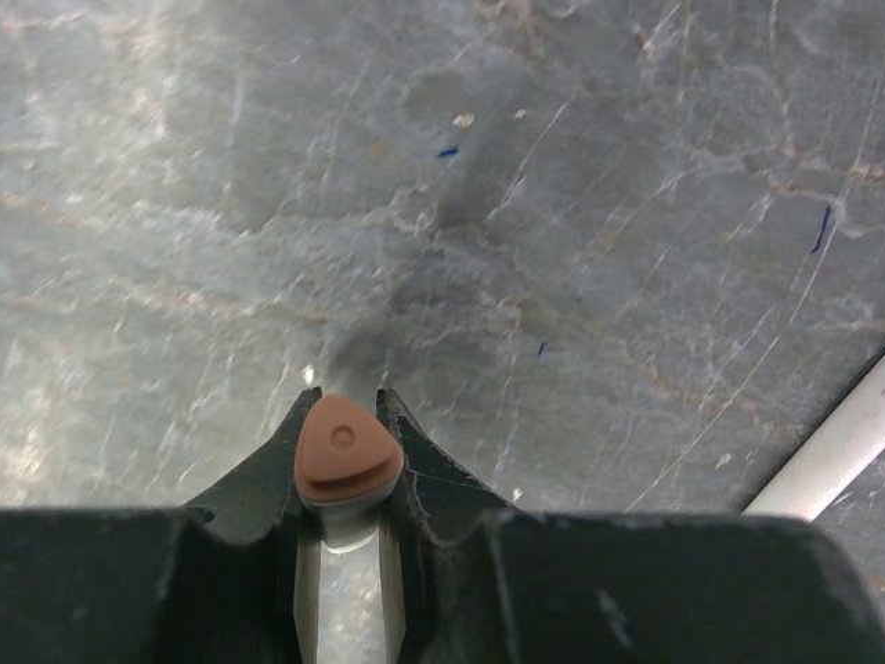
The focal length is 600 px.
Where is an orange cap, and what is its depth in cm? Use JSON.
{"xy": [350, 459], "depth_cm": 9.6}
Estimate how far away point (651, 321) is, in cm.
14.7
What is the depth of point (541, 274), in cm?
14.3
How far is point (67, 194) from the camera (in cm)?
13.9
